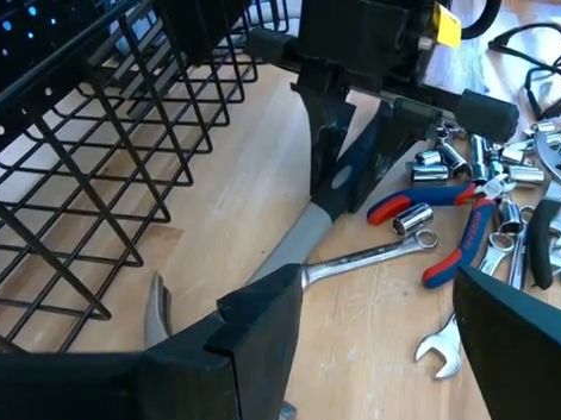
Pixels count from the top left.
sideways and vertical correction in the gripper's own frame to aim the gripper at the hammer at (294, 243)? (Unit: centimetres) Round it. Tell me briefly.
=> Shift 3 centimetres left and 4 centimetres down.
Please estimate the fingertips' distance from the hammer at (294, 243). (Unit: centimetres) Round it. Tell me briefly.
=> It's 14 centimetres.
